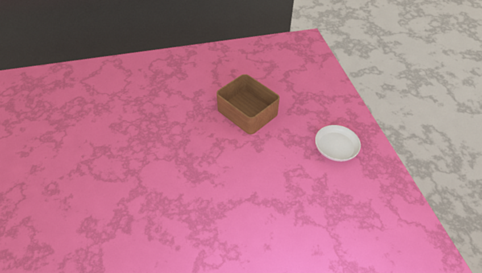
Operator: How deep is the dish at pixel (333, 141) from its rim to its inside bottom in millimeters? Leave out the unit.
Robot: 13
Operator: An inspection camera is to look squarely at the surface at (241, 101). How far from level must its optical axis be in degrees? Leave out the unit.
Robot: 90
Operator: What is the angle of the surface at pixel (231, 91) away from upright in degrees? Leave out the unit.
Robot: 0
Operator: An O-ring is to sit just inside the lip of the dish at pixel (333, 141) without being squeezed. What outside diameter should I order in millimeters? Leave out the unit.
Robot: 90
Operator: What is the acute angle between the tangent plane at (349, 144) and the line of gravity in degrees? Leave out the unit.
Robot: 89
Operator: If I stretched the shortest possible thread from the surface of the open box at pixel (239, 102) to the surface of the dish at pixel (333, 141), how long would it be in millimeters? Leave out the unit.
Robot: 103
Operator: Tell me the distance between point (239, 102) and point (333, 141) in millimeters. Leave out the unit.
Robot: 235
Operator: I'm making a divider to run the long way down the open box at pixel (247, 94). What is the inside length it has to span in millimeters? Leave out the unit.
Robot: 109
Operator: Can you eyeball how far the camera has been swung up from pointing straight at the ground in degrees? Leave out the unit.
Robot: 39
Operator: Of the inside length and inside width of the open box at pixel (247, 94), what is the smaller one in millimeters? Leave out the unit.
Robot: 90
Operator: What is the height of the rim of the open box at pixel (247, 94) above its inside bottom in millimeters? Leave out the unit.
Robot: 49
